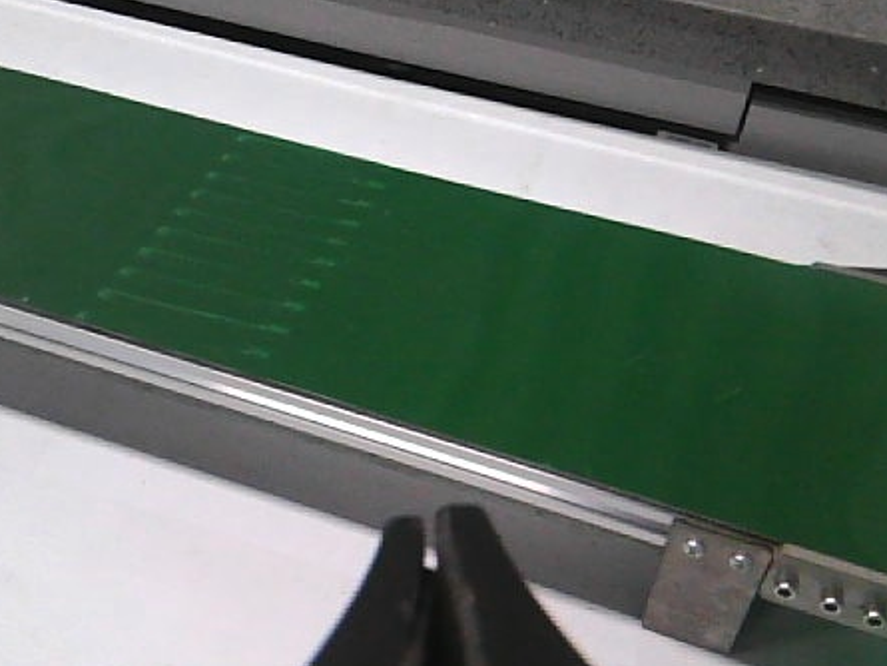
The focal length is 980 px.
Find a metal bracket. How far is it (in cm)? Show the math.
Position in the image: (714, 567)
Opposite edges: (661, 569), (751, 601)
Span in pixels = √((751 - 661)² + (601 - 569)²) = 96 px
True span ≈ 3.2 cm
Depth = focal length × true span / span in pixels = 980 × 3.2 / 96 = 32.7 cm
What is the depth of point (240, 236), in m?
0.425
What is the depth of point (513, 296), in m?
0.406
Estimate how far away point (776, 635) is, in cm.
37.9
